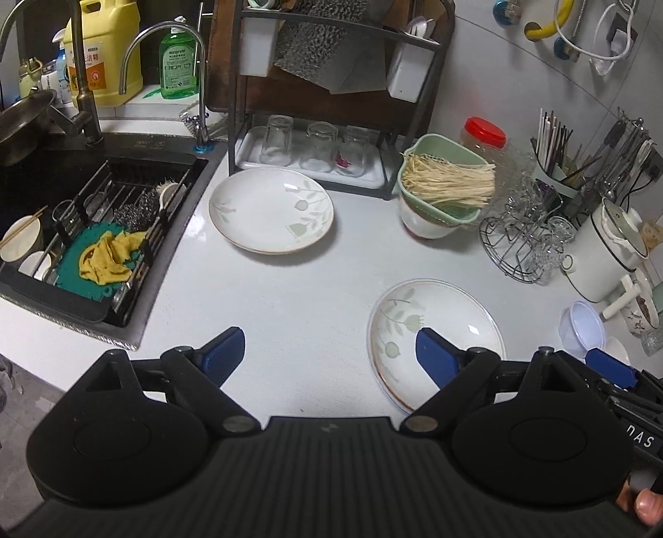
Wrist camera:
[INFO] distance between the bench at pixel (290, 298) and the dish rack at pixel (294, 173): 22.2 cm
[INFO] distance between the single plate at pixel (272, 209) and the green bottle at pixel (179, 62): 43.4 cm
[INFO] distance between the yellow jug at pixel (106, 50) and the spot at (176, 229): 48.7 cm
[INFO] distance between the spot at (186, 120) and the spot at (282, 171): 24.4 cm
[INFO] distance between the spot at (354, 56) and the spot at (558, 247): 46.6 cm
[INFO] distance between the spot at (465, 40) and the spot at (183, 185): 60.1 cm
